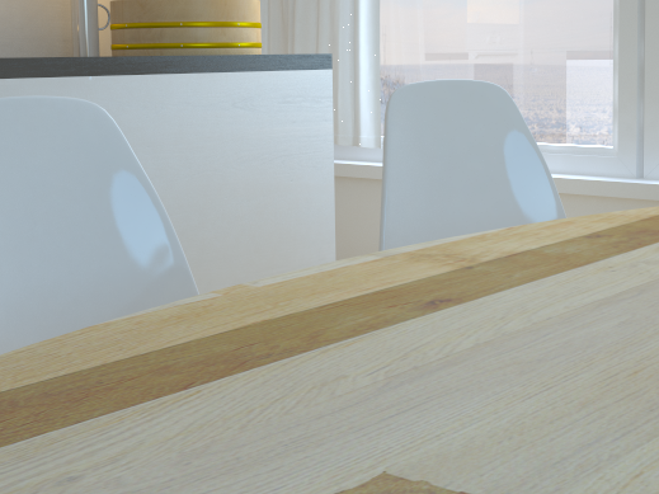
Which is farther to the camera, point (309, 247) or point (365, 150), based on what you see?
point (365, 150)

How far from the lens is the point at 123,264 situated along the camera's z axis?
1.48m

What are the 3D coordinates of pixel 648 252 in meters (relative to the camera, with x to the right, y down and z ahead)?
(0.35, 0.01, 1.22)

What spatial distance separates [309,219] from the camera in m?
2.84

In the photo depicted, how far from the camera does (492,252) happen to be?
1240 mm

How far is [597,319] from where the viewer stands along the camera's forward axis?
3.03 feet

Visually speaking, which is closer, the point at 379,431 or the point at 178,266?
the point at 379,431

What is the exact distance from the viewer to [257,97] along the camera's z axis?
8.74 ft

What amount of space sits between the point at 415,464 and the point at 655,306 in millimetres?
427

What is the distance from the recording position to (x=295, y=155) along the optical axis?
2.78 meters

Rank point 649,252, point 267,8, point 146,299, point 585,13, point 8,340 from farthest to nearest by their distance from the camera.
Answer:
1. point 267,8
2. point 585,13
3. point 146,299
4. point 8,340
5. point 649,252

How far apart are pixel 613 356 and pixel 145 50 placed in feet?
6.72

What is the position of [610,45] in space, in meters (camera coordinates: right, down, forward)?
(0.90, -0.65, 3.54)

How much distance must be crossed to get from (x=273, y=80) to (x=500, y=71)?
1.35 metres

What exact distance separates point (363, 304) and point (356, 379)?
23cm

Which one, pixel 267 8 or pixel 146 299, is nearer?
pixel 146 299

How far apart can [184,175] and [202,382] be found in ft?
5.85

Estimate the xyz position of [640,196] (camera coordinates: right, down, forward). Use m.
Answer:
(0.95, -0.15, 3.39)

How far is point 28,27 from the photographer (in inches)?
193

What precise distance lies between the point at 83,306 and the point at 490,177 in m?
0.82

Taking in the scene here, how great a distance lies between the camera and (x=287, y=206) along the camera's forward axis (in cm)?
278

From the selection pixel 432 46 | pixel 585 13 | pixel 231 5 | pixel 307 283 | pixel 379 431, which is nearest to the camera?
pixel 379 431

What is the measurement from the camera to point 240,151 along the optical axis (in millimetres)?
2642
